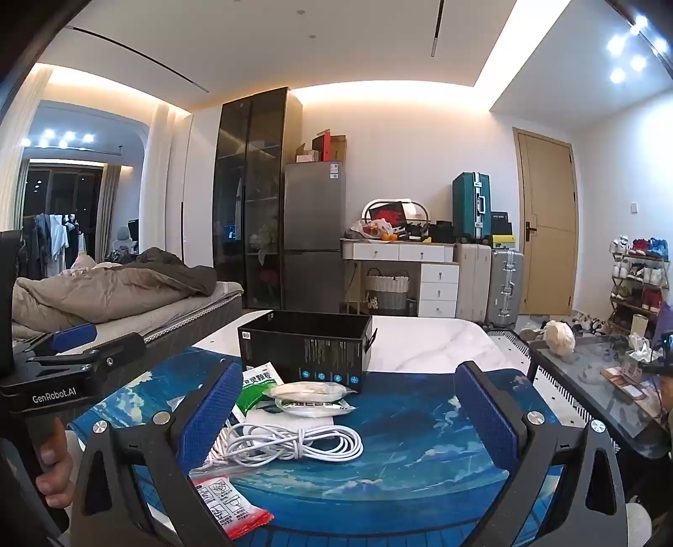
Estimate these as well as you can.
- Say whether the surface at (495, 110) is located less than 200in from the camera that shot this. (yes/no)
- yes
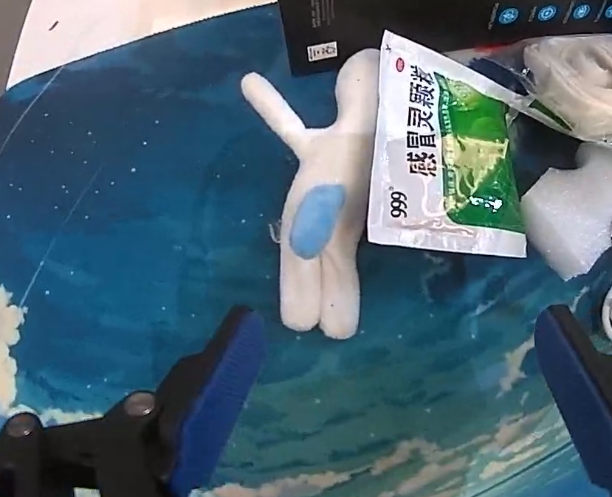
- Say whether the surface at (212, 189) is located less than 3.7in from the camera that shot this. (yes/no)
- no
